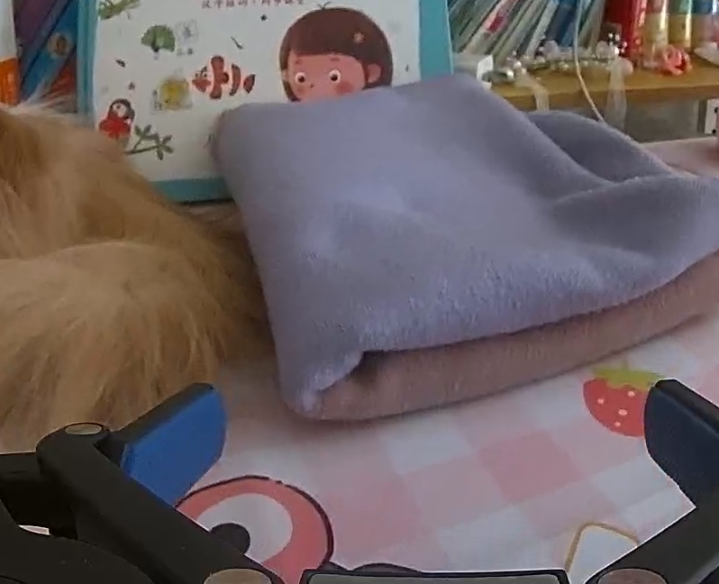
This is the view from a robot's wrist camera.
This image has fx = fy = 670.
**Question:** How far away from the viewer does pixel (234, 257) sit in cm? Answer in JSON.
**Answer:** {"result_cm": 27.7}

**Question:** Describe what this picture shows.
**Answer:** A robot gripper's jaws reach toward folded lavender and dusty-pink cloths on a printed table covering, with something furry and tan on the left and an illustrated board or book and a cluttered shelf behind.

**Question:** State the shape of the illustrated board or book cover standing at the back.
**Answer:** It looks rectangular.

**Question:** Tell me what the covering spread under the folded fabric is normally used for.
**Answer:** It is normally used to cover and protect a surface such as a table, and to decorate it.

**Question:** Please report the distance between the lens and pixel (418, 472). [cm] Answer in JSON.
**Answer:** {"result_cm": 20.4}

